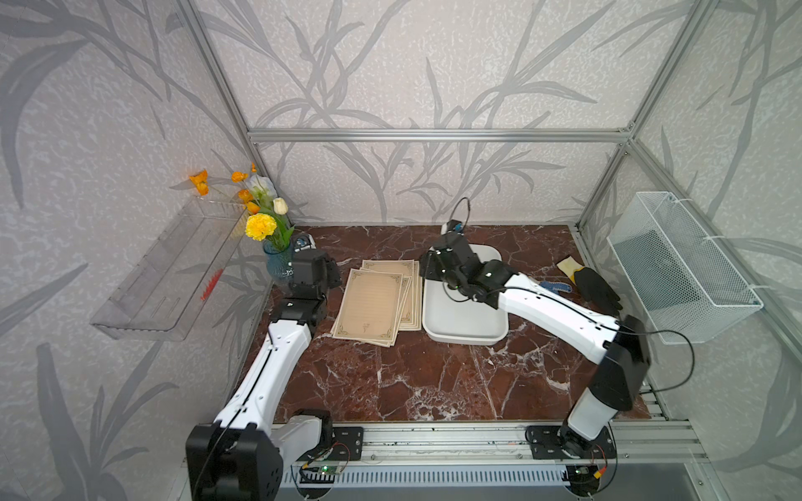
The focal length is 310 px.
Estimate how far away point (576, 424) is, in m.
0.628
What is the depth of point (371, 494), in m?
0.692
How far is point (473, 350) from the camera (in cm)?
90.7
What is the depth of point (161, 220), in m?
0.678
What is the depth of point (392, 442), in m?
0.765
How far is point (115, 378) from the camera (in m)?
0.580
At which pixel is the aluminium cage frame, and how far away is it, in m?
(627, 137), 0.957 m
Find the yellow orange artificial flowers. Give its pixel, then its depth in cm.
(265, 221), 78.9 cm
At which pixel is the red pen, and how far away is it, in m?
(211, 284), 0.671 m
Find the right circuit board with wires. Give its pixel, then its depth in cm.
(583, 479), 73.3 cm
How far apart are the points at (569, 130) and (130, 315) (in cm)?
121.7
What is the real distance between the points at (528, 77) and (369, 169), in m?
0.567
